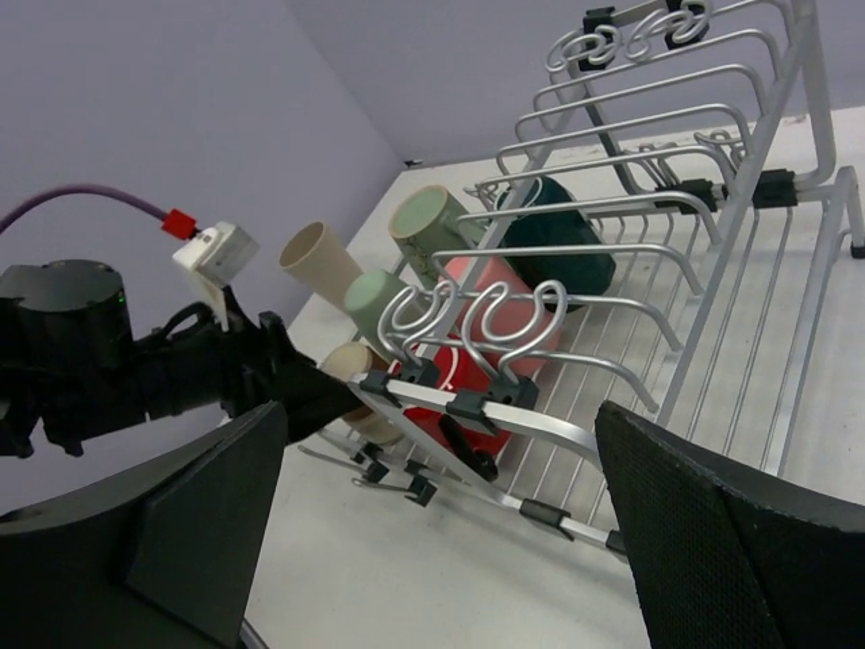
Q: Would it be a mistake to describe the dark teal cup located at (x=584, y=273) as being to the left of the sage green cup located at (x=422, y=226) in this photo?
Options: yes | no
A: yes
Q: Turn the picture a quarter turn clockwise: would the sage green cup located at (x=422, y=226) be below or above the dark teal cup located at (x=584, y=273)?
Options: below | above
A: above
